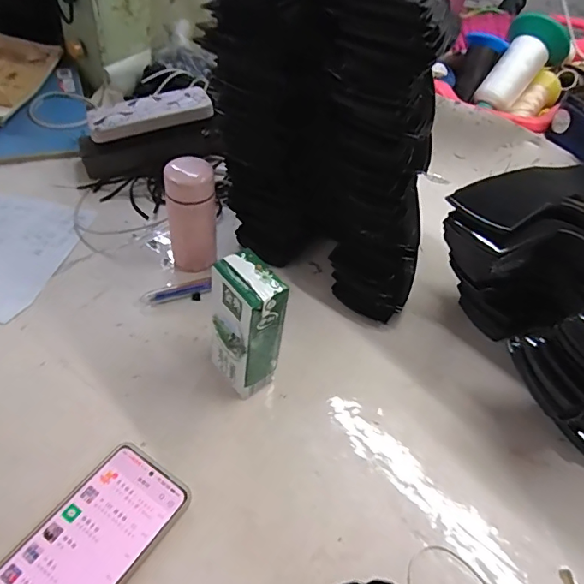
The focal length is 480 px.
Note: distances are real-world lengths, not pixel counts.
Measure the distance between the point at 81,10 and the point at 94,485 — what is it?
65.8 cm

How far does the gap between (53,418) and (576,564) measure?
1.432 feet

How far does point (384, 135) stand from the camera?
1.354ft

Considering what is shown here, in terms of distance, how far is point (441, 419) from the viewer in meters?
0.455

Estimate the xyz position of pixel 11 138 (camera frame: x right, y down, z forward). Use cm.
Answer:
(-39.1, -21.4, 67.3)

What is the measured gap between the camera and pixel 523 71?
26.12 inches

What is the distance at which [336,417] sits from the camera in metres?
0.438

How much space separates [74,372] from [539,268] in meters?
0.444

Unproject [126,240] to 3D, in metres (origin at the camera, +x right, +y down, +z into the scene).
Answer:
(-0.197, -0.061, 0.573)

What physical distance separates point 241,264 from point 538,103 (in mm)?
550

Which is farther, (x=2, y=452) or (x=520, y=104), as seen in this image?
(x=520, y=104)

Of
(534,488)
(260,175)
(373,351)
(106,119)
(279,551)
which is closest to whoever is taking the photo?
(279,551)

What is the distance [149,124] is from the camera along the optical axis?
0.616 metres

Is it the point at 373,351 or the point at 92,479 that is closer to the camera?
the point at 92,479

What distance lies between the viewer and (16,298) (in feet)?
1.623

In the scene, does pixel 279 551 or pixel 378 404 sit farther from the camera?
pixel 378 404

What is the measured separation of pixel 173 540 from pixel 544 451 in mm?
330

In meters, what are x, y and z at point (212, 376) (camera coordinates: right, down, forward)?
(-0.075, 0.080, 0.456)

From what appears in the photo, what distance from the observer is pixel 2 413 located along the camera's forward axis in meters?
0.410

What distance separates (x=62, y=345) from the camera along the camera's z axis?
46.3 cm

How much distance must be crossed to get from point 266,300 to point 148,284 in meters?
0.221

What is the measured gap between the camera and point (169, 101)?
0.631 meters

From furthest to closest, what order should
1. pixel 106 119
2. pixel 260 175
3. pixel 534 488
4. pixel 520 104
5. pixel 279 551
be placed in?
pixel 520 104 > pixel 106 119 > pixel 260 175 > pixel 534 488 > pixel 279 551
